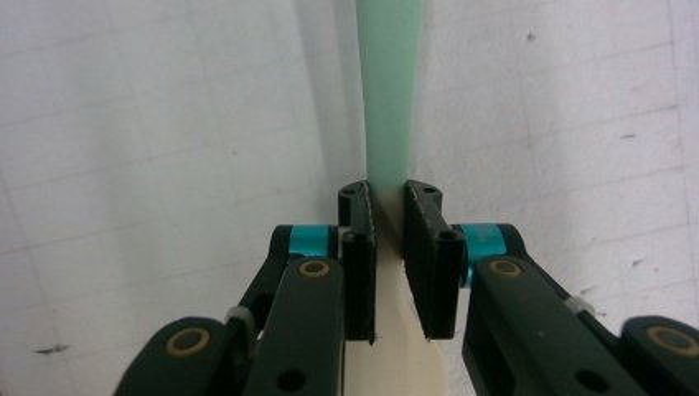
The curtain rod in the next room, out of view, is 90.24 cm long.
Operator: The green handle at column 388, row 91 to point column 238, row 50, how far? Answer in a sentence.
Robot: The direct distance between the green handle at column 388, row 91 and point column 238, row 50 works out to 5.1 cm.
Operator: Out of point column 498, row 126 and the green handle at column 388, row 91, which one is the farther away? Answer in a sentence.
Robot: In terms of distance to the camera, between point column 498, row 126 and the green handle at column 388, row 91 the larger belongs to point column 498, row 126.
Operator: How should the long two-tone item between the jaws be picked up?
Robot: Grip it firmly across its narrow middle so it doesn't twist or slip.
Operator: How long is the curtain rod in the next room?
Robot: 90.24 cm
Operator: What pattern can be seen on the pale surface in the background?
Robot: faint grid lines
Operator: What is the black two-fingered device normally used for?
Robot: gripping and moving objects
